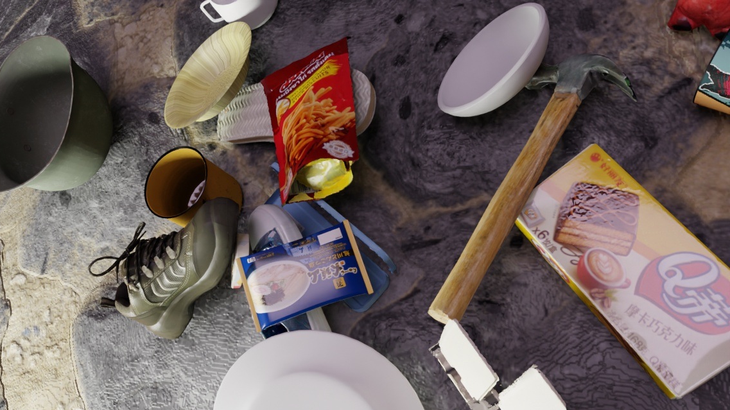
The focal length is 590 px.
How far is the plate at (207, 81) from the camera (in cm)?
86.5
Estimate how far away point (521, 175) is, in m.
0.579
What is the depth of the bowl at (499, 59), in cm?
67.1
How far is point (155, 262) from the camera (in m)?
0.673
